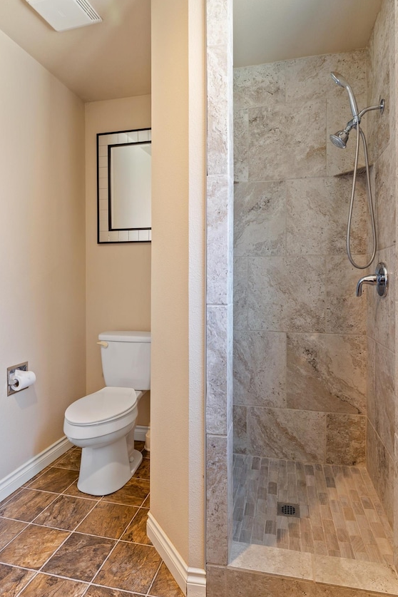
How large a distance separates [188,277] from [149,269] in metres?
1.28

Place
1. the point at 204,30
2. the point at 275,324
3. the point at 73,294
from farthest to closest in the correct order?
the point at 73,294 → the point at 275,324 → the point at 204,30

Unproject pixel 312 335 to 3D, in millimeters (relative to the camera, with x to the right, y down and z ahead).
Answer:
(674, 216, 2131)

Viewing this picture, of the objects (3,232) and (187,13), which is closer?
(187,13)

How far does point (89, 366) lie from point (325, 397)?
1.69m

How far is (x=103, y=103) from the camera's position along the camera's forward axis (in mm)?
2621

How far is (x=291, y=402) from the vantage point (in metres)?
2.18

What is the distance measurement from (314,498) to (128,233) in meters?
1.97

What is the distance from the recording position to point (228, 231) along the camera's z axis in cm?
126

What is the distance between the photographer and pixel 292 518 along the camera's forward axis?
166 centimetres

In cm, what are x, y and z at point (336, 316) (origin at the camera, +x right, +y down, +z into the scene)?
(80, 10, 209)

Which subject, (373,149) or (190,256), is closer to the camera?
(190,256)

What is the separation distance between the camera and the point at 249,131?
213 centimetres

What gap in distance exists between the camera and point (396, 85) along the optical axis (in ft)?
4.06

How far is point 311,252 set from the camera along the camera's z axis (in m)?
2.10

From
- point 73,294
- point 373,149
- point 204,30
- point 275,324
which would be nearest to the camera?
point 204,30

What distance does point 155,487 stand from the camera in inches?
64.2

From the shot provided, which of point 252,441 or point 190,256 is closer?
point 190,256

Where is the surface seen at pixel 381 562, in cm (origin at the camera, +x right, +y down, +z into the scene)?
(68, 98, 137)

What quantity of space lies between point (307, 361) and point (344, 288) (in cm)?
48

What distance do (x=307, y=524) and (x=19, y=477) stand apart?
1.56m

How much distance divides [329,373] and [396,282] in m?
0.99

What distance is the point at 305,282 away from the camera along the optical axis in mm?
2120
